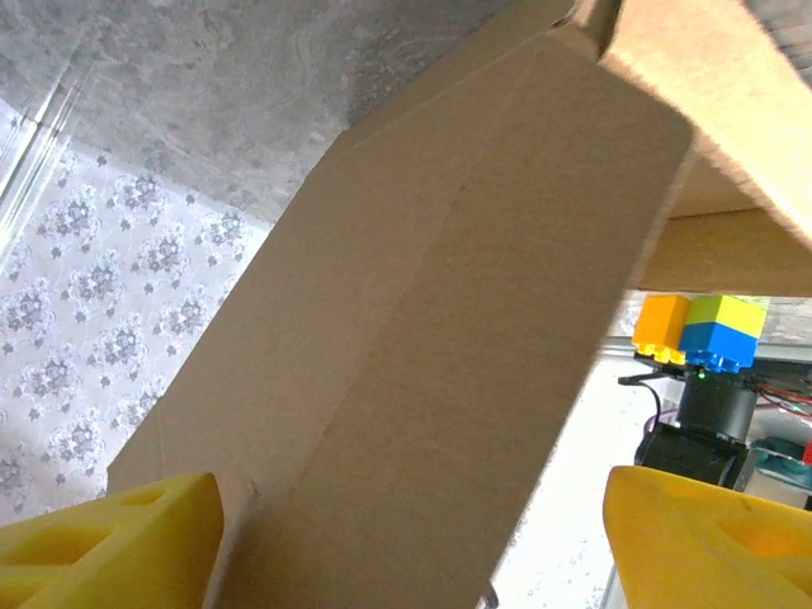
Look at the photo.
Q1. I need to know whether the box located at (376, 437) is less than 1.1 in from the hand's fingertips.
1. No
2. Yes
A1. 2. Yes

